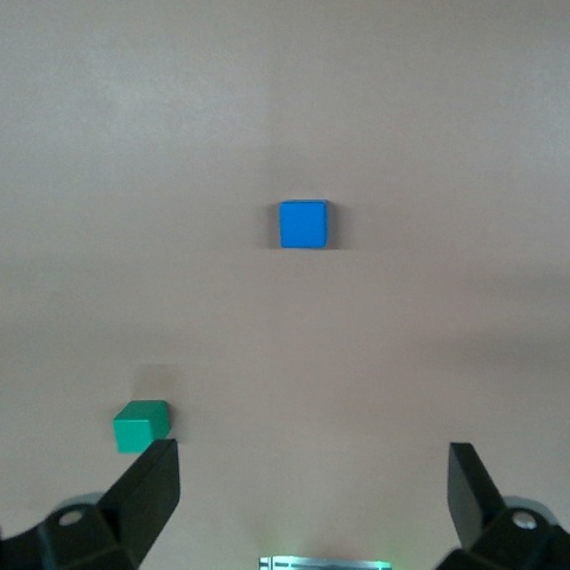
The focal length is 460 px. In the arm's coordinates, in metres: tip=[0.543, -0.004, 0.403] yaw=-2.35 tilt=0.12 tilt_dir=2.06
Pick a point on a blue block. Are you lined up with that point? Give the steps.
Blue block: pixel (302, 216)
Where the gripper would land: (348, 260)
Gap right in the picture ≈ -0.049 m
Gap up in the picture ≈ 0.057 m
Picture right, in the arm's axes = (cos(yaw), sin(yaw)) = (cos(-2.35), sin(-2.35)) = (-0.703, -0.711)
Picture up, in the arm's axes = (-sin(yaw), cos(yaw)) = (0.711, -0.703)
Move = gap right * picture right + gap up * picture up = -0.049 * (-0.703, -0.711) + 0.057 * (0.711, -0.703) = (0.075, -0.005) m
Goal = tip + move = (0.543, -0.004) + (0.075, -0.005) = (0.618, -0.009) m
Length of the move = sqrt(0.075^2 + (-0.005)^2) = 0.075 m
Lined up (within 0.02 m)? 0.075 >= 0.02, so no
